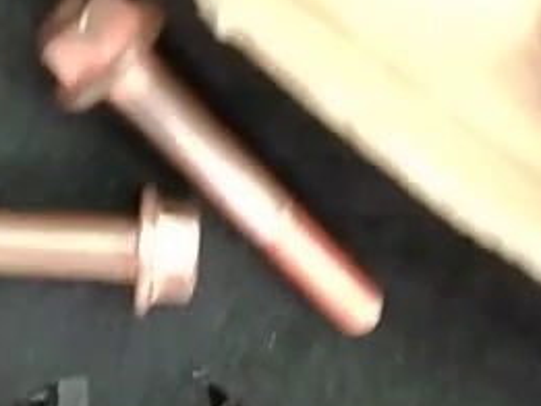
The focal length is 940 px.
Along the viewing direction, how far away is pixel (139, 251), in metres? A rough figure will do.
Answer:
About 0.14 m.
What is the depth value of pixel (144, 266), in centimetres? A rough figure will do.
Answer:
About 14 cm from the camera.
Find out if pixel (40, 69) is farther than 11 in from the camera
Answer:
No.
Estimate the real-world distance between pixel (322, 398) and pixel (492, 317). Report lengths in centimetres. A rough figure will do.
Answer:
roughly 3 cm
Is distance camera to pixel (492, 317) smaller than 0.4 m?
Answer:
Yes.
